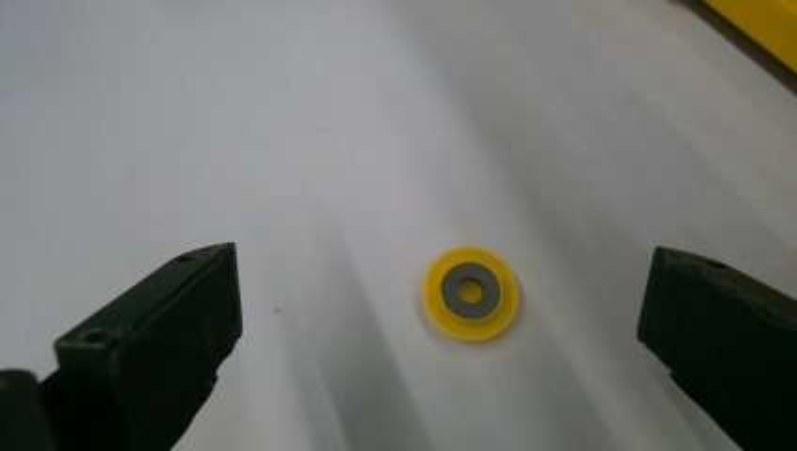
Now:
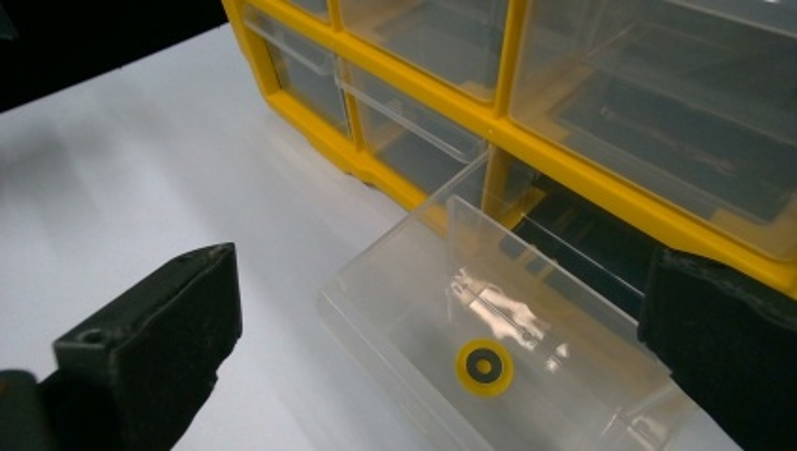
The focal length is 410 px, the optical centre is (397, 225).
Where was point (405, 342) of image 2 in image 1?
hidden
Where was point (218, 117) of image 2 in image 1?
out of view
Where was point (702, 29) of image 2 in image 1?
out of view
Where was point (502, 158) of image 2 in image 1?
out of view
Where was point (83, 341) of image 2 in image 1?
on the gripper
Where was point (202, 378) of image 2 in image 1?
on the gripper
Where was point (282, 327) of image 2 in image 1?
[512, 200]
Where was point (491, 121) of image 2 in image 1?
out of view
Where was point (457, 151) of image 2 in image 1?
out of view
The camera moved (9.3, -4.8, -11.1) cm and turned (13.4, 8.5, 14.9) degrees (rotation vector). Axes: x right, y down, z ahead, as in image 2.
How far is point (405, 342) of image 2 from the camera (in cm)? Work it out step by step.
Match in image 1: hidden, so can't triangulate
Estimated depth ≈ 24.8 cm
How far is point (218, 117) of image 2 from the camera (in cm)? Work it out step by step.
Match in image 1: out of view, so can't triangulate
Estimated depth ≈ 40.0 cm
